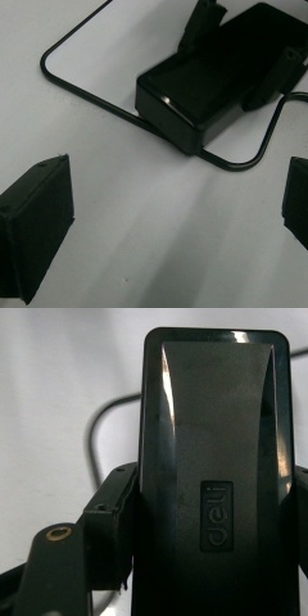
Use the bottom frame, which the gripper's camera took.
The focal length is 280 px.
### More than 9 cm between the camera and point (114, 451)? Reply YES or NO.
YES.

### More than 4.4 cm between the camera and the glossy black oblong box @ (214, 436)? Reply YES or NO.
YES.

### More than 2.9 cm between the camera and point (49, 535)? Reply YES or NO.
YES.

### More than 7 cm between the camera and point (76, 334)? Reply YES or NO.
YES.

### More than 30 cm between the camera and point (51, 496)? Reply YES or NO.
NO.

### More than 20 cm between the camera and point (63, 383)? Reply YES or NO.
NO.

